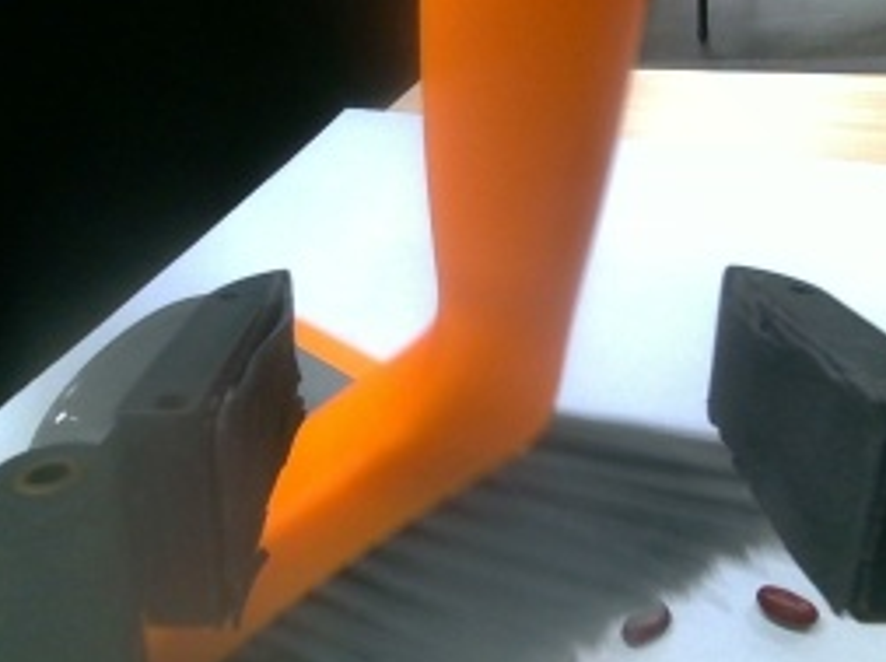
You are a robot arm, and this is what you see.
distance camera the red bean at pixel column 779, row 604 216 mm
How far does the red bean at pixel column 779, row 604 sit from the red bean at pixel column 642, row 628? 40 mm
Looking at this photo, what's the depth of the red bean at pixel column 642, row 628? 228 mm
